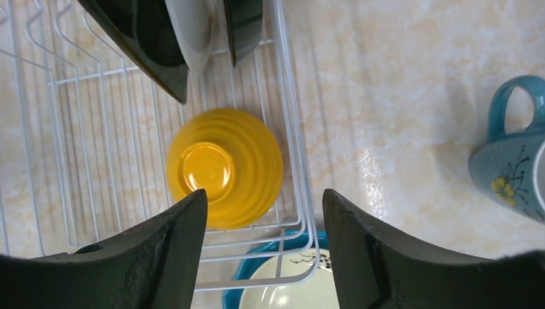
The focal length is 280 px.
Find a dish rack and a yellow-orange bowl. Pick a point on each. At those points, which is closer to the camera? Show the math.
Dish rack: at (91, 121), depth: about 34.3 cm
Yellow-orange bowl: at (223, 158), depth: about 24.0 cm
Compare the depths: 24.0 < 34.3
Answer: yellow-orange bowl
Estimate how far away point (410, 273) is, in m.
0.06
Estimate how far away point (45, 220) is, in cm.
35.2
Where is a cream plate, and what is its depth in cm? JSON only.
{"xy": [311, 294], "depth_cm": 29.3}
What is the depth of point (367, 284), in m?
0.08
